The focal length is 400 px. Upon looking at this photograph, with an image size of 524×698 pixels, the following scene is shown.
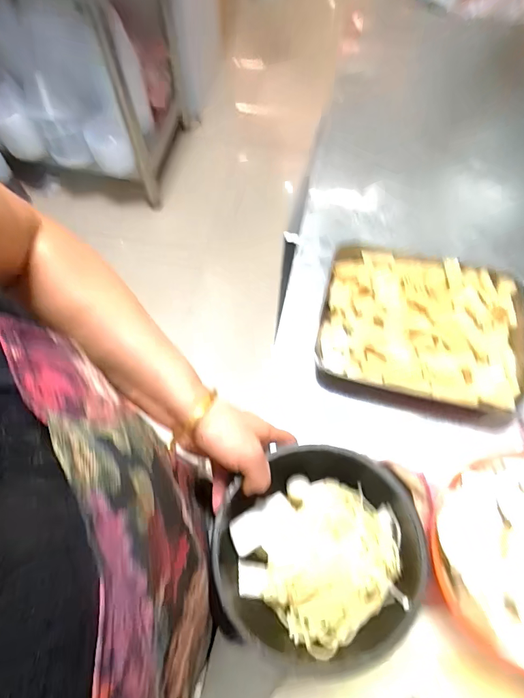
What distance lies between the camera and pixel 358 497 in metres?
0.380

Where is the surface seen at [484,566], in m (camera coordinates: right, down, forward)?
(0.194, 0.190, 0.344)

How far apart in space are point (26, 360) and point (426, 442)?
140.1 centimetres

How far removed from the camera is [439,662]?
37.9cm

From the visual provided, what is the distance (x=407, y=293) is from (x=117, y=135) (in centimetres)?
123.1

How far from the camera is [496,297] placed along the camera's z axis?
532mm

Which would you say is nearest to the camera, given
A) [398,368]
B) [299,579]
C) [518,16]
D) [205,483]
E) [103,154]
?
[299,579]

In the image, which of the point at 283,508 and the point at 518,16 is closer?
the point at 283,508

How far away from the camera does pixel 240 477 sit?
13.38 inches

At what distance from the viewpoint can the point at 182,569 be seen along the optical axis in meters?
0.231

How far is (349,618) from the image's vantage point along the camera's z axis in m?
0.341

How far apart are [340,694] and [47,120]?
62.27 inches

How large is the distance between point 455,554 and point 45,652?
0.347 metres

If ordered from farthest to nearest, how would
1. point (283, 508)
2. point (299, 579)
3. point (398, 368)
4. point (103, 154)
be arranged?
point (103, 154)
point (398, 368)
point (283, 508)
point (299, 579)

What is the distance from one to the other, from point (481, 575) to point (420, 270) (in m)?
0.363

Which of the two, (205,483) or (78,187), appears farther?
(78,187)

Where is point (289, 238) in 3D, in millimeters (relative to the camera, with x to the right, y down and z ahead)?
(46, -181, 673)

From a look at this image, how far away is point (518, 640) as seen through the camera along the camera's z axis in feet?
1.061

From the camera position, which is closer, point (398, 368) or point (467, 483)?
point (467, 483)

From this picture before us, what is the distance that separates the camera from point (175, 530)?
22.3cm

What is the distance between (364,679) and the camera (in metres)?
0.376

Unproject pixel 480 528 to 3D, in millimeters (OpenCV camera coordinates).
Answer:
(197, 163, 357)
